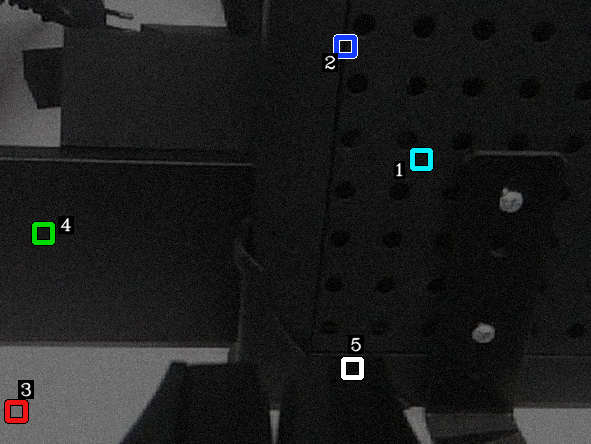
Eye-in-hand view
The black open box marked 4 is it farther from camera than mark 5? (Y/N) Y
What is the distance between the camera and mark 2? Close to 8.7 inches.
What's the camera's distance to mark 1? Estimated at 9.4 inches.
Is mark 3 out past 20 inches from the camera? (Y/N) N
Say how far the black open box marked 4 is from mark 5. Looks like 7.6 inches.
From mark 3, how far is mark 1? approx 6.0 inches
